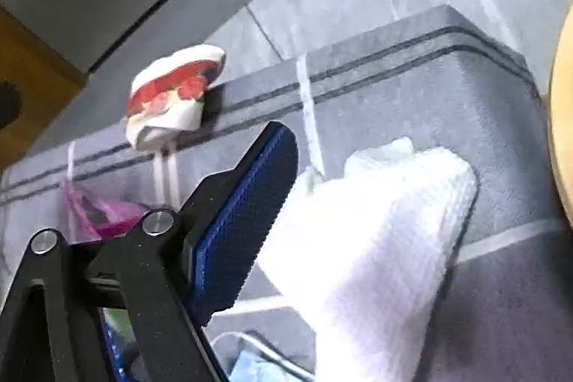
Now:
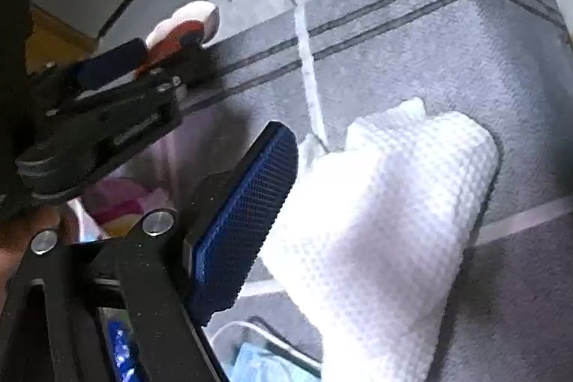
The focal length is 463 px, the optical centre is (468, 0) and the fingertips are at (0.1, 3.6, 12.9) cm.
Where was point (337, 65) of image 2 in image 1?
[336, 107]
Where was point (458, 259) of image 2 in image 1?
[443, 269]
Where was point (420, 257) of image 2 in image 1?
[410, 264]
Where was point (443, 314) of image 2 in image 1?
[429, 319]
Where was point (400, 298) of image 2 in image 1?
[393, 300]
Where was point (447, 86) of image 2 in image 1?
[433, 126]
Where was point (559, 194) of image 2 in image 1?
[529, 219]
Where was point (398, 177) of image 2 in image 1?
[391, 199]
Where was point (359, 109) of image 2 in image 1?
[356, 144]
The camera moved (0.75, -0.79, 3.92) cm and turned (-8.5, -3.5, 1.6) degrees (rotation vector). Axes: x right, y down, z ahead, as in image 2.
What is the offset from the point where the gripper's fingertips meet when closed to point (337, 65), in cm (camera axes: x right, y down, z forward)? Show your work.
Same point in image 1: (336, 107)
Lens distortion: too large to triangulate
Depth by eye ≈ 23.5 cm
Right of the camera ≈ -6.9 cm
Down from the camera ≈ 3.4 cm
Offset = (right, down, depth) - fingertips = (-6.9, 3.4, 23.5) - (0.1, 3.6, 12.9) = (-7.0, -0.2, 10.6) cm
Between the fingers? no
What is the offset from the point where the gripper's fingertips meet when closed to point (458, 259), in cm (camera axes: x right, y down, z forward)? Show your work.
Same point in image 1: (443, 269)
Lens distortion: too large to triangulate
Depth by eye ≈ 16.2 cm
Right of the camera ≈ -0.4 cm
Down from the camera ≈ 10.2 cm
Offset = (right, down, depth) - fingertips = (-0.4, 10.2, 16.2) - (0.1, 3.6, 12.9) = (-0.5, 6.6, 3.3) cm
Between the fingers? no
